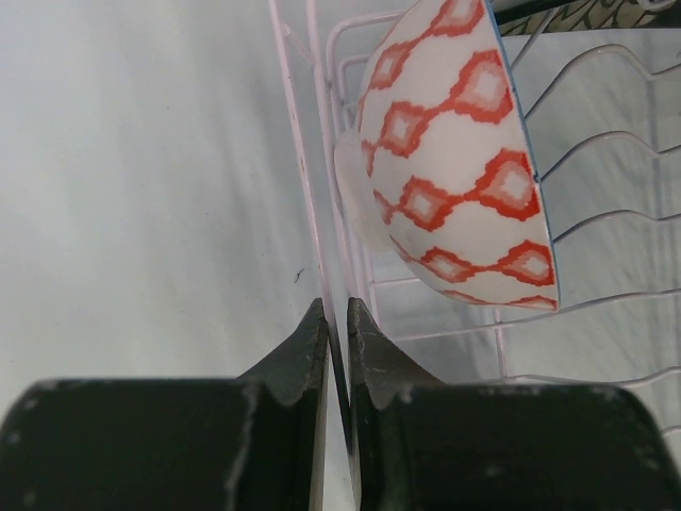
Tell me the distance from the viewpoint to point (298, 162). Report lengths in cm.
21.8 cm or so.

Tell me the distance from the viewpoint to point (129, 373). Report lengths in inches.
Its depth is about 9.4 in.

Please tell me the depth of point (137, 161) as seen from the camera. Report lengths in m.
0.223 m from the camera.

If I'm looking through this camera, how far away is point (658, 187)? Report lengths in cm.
Its depth is about 21.4 cm.

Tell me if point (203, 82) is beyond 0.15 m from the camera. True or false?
True.

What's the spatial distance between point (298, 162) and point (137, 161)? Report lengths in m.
Around 0.087 m.

